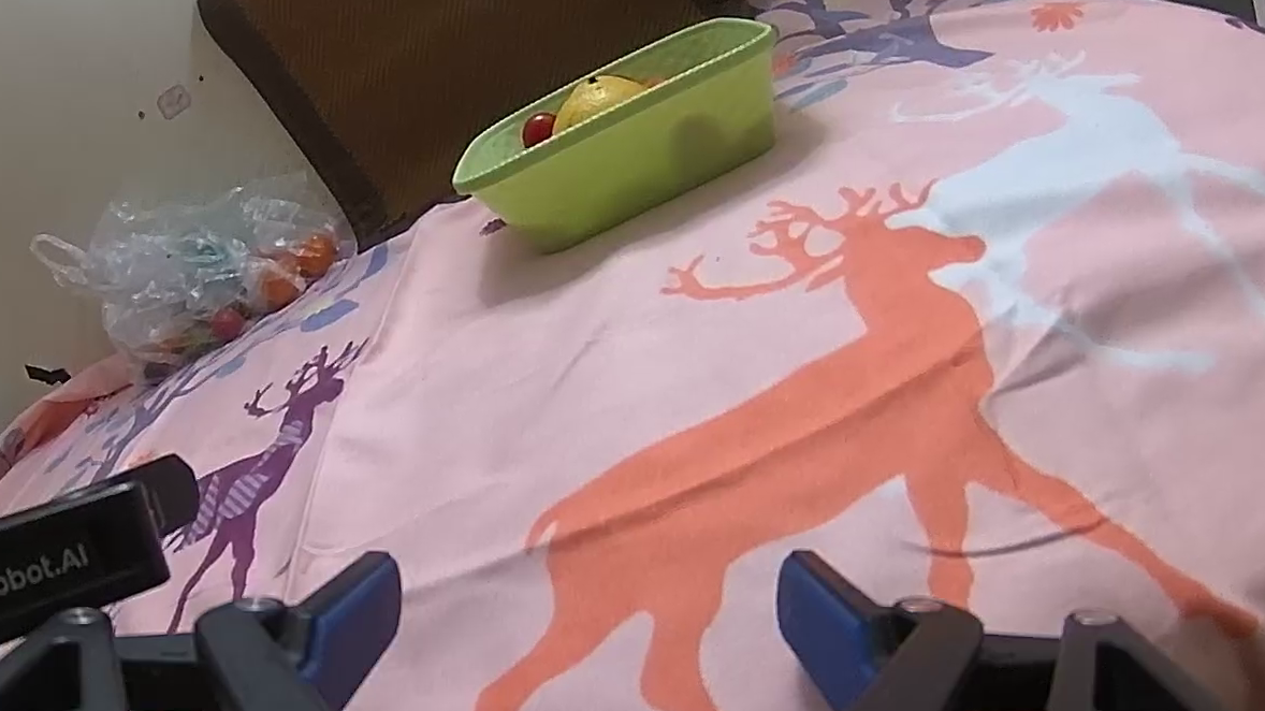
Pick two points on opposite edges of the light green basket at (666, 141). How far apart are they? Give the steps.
True span ~ 14.8 cm
Edges: (488, 205), (771, 68)
Apparent span = sqrt((771 - 488)**2 + (205 - 68)**2) = 314 px
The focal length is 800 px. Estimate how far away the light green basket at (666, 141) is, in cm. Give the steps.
Distance = focal length * true span / apparent span = 800 * 14.8 / 314 = 37.7 cm
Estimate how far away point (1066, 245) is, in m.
0.20
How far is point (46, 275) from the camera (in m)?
0.74
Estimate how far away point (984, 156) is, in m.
0.26
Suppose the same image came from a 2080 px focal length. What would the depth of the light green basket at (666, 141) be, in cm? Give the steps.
Distance = focal length * true span / apparent span = 2080 * 14.8 / 314 = 98.0 cm
